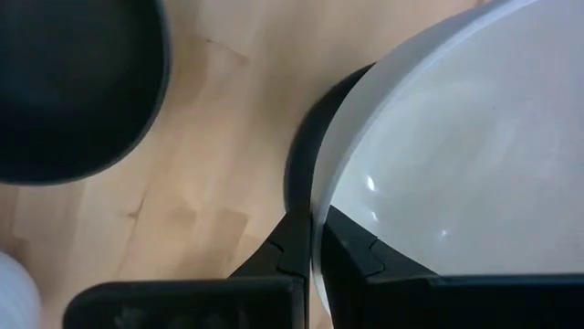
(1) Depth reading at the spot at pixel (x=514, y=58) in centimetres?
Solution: 10.7
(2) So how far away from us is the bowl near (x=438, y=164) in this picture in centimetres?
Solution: 13.8
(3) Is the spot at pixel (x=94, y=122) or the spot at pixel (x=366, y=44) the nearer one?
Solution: spot at pixel (x=94, y=122)
